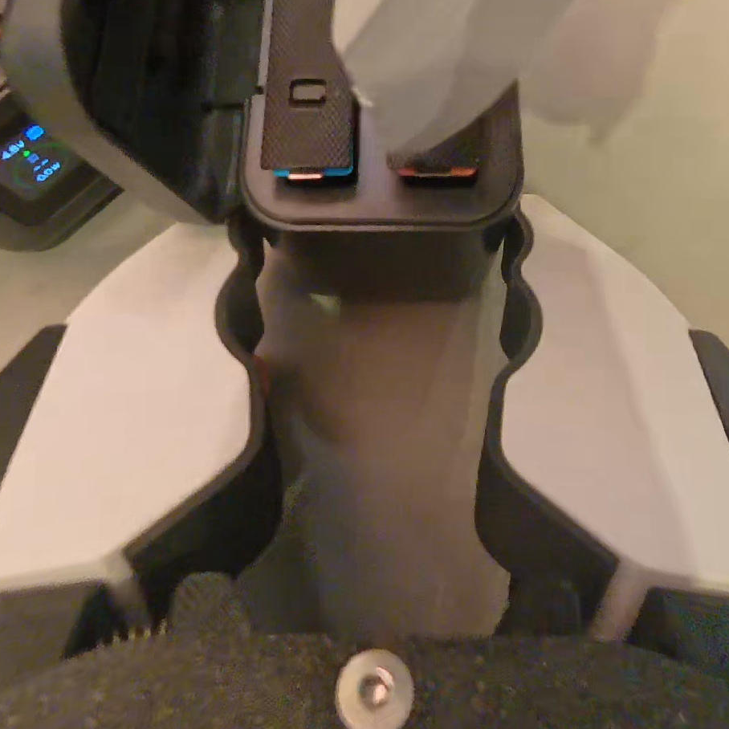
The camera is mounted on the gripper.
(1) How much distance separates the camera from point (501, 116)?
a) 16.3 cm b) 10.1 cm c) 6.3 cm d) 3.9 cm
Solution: b)
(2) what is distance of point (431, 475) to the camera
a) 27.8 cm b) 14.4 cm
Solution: b)
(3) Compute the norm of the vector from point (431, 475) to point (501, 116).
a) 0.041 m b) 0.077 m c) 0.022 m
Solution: b)
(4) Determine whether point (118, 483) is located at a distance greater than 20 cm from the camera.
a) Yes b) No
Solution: b)
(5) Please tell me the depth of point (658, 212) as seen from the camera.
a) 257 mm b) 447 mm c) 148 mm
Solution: c)
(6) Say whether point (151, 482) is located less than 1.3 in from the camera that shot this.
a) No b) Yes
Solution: a)
